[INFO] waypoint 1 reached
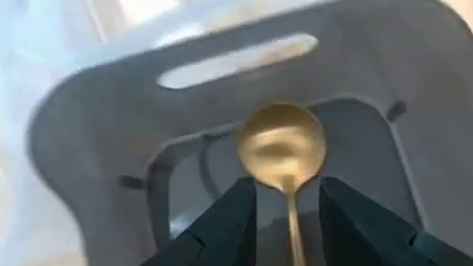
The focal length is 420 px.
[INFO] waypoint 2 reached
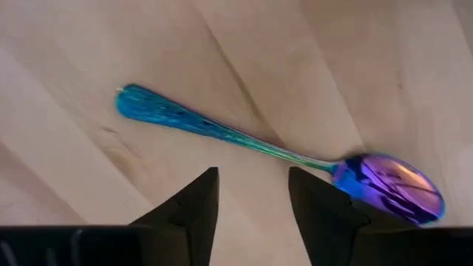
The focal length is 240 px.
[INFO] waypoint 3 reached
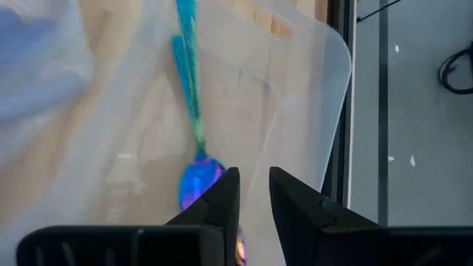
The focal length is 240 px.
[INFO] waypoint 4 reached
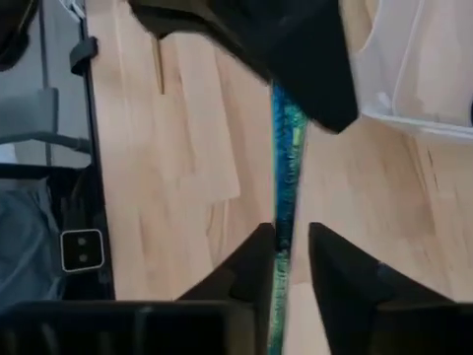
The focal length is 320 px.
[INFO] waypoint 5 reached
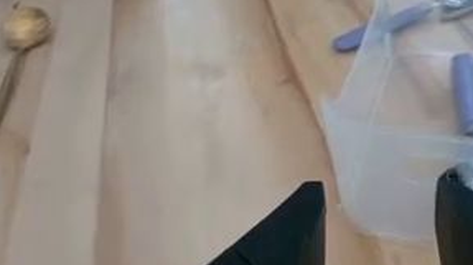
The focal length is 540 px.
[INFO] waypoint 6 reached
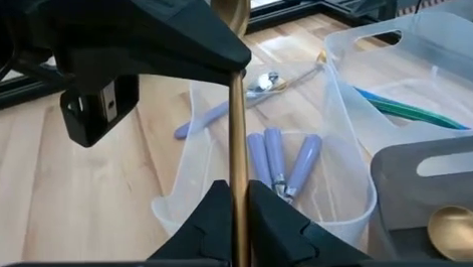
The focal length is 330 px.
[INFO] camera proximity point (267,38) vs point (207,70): point (207,70)
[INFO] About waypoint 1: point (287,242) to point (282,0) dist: 12.4 cm
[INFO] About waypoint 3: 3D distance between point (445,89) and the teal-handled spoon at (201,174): 204.6 cm
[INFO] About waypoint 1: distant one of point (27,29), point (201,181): point (27,29)
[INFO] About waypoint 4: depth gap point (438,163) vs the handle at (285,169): 8.0 cm
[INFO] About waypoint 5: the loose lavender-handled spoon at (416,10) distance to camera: 43.0 cm
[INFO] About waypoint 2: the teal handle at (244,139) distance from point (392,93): 9.5 cm
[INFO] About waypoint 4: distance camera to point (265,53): 8.6 cm
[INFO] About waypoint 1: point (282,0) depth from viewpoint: 22.2 cm
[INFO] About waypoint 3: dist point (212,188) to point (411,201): 171.1 cm
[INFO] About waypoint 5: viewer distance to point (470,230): 8.1 cm
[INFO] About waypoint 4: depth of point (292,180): 10.9 cm
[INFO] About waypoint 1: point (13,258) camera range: 21.2 cm
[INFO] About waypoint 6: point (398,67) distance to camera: 44.8 cm
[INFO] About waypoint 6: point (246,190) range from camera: 10.2 cm
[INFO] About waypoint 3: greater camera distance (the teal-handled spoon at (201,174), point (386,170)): point (386,170)
